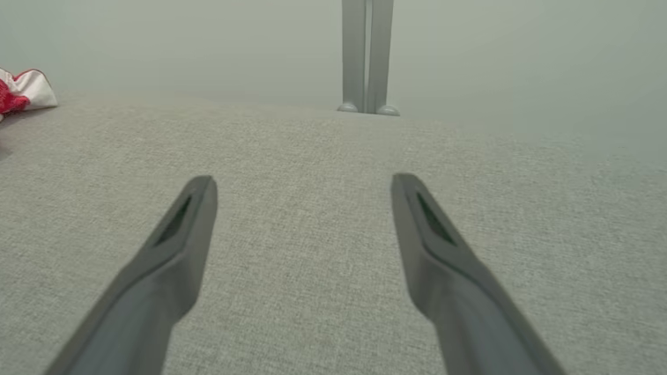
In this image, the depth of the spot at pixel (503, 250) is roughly 10.7 in.
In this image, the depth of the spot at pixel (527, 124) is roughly 27.7 in.
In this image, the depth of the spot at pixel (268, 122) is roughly 16.6 in.
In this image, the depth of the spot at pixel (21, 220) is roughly 11.5 in.
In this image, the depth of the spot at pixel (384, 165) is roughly 13.7 in.
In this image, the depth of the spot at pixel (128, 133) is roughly 15.6 in.
